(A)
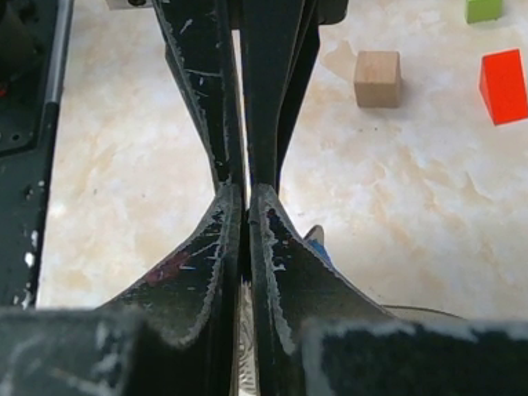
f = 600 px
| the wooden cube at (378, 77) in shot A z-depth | 0.420 m |
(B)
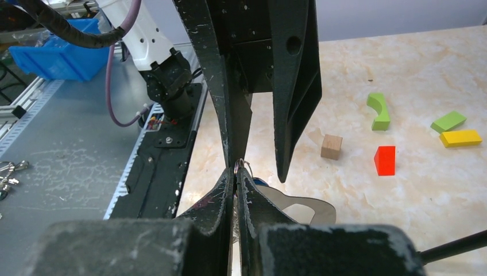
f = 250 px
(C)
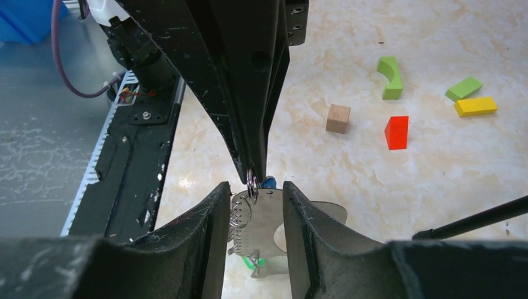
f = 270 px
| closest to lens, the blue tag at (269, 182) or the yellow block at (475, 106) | the blue tag |
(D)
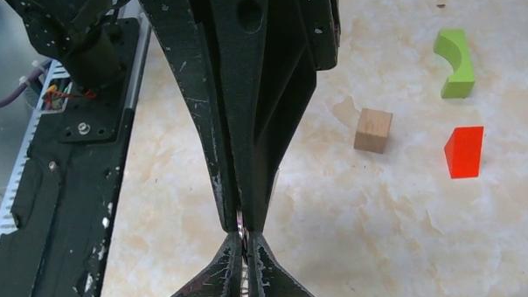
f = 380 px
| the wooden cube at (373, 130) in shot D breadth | 0.029 m |
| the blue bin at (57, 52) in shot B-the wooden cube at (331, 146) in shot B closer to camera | the wooden cube |
